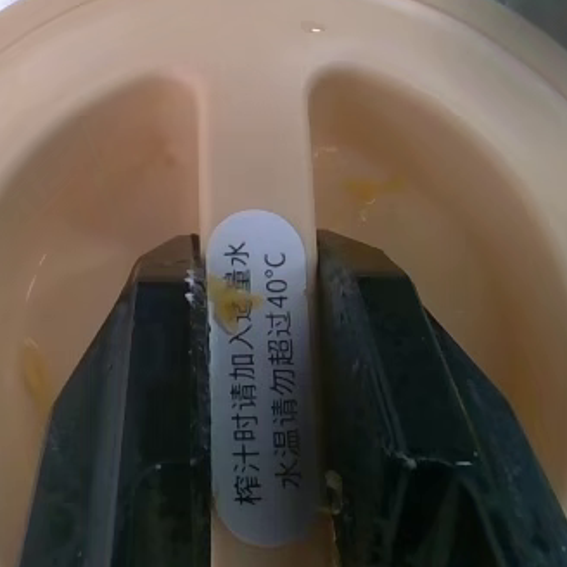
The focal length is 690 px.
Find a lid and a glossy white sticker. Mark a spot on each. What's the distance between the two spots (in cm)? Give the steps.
Lid: pixel (208, 286), depth ~ 8.6 cm
Glossy white sticker: pixel (258, 381), depth ~ 8.0 cm
Difference in the image plane ~ 1.2 cm
Depth difference = 8.6 - 8.0 = 0.6 cm
Total distance = sqrt(difference in the image plane**2 + depth difference**2) = sqrt(1.2**2 + 0.6**2) = 1.3 cm
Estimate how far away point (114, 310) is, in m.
0.082
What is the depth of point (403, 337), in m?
0.071
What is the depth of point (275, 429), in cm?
7.8
